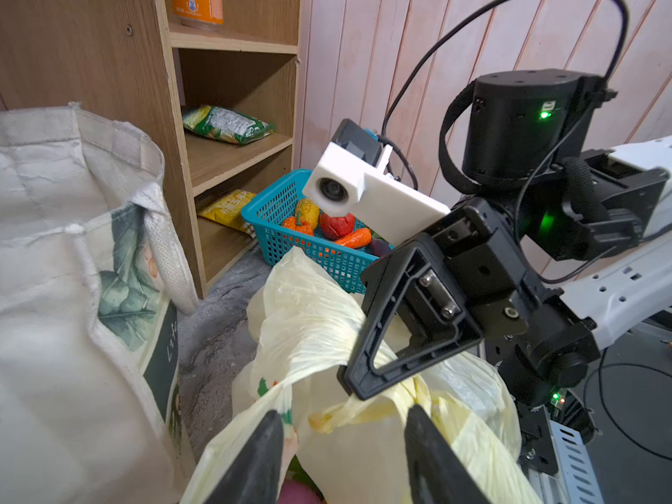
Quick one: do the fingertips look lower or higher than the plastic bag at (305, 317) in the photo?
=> Lower.
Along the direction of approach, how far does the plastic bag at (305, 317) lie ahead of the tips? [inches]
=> Approx. 2.8 inches.
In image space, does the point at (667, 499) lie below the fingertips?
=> Yes.
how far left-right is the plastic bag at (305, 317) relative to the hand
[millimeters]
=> Left by 20 millimeters.
